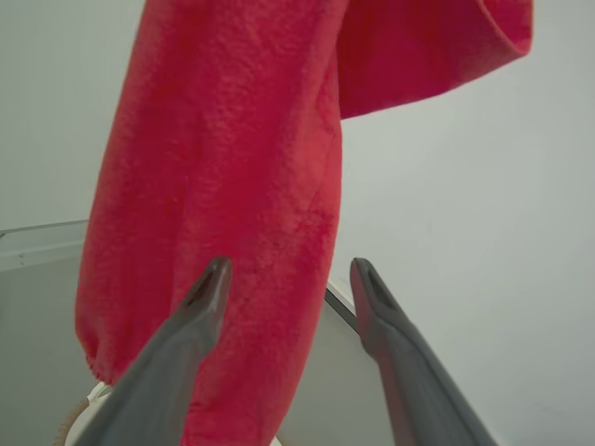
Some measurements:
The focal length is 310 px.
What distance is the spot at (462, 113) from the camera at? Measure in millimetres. Approximately 601 mm.
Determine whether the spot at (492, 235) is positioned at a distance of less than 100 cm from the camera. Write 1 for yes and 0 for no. 1
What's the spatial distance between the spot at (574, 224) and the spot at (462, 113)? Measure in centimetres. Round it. Roughly 28 cm in a straight line.
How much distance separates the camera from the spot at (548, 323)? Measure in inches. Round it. I'd estimate 20 in.
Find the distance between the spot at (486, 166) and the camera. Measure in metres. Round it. It's 0.58 m away.
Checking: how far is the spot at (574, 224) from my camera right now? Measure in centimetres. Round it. That's 48 cm.
